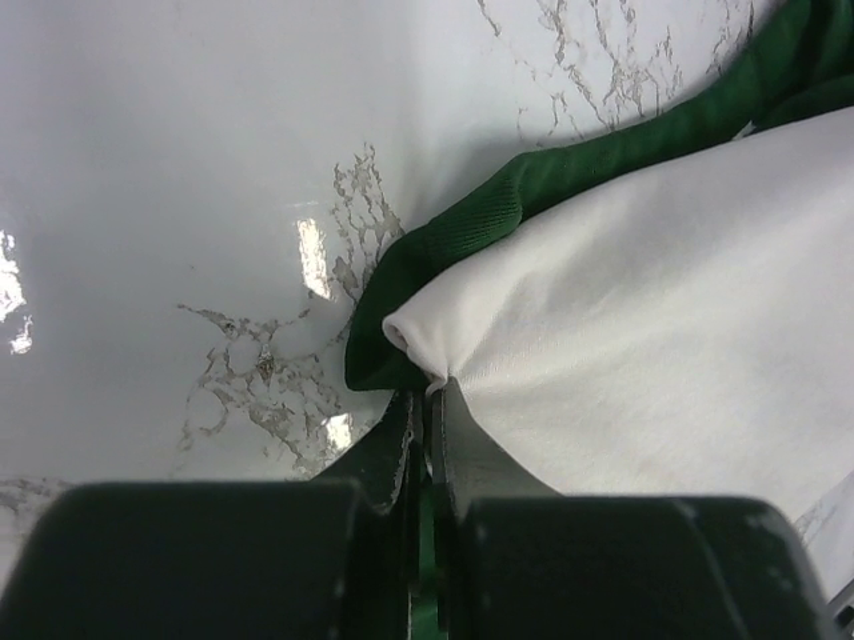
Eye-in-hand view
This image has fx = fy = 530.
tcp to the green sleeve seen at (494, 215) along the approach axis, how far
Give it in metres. 0.031 metres
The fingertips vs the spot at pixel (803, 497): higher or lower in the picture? higher
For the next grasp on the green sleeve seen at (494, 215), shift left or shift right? right
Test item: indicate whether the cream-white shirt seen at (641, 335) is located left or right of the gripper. right
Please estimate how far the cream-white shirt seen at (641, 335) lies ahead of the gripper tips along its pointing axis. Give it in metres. 0.027 metres
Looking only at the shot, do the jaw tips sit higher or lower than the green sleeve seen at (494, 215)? lower
